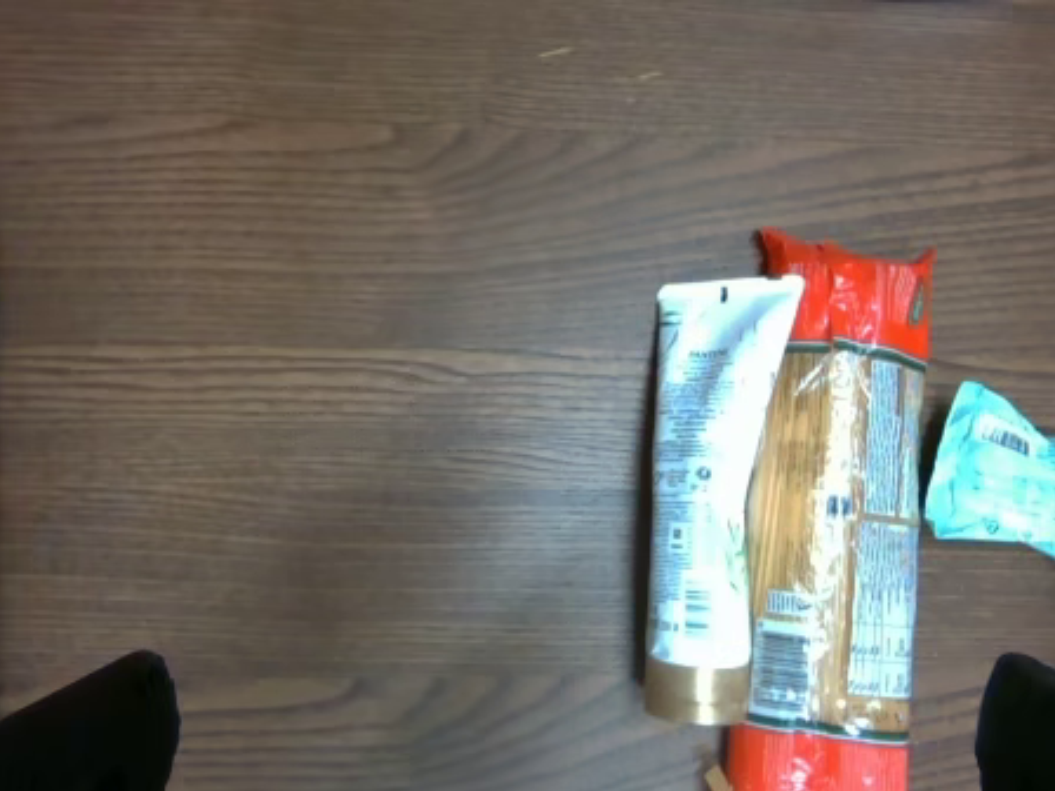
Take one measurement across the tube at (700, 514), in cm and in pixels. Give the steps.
True size ~ 20.8 cm
Endpoints: (673, 718), (731, 282)
Size in the image = sqrt((731 - 673)**2 + (718 - 282)**2) = 440 px
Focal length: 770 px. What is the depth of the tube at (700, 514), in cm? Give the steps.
Distance = focal length * true size / size in the image = 770 * 20.8 / 440 = 36.4 cm
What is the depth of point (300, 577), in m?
0.373
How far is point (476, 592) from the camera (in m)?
0.380
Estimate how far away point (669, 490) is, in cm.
35.4
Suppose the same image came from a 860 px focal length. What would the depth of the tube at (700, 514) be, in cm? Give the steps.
Distance = focal length * true size / size in the image = 860 * 20.8 / 440 = 40.7 cm
